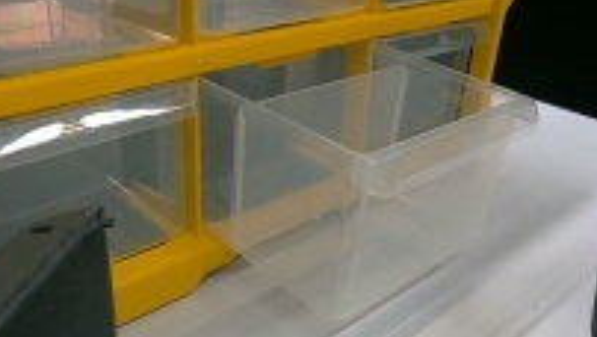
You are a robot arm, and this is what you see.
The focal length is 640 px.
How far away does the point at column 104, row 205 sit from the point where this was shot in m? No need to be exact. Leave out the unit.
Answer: 0.28
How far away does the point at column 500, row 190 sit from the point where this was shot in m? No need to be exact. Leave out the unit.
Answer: 0.45
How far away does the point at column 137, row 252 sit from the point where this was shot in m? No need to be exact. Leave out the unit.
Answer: 0.30
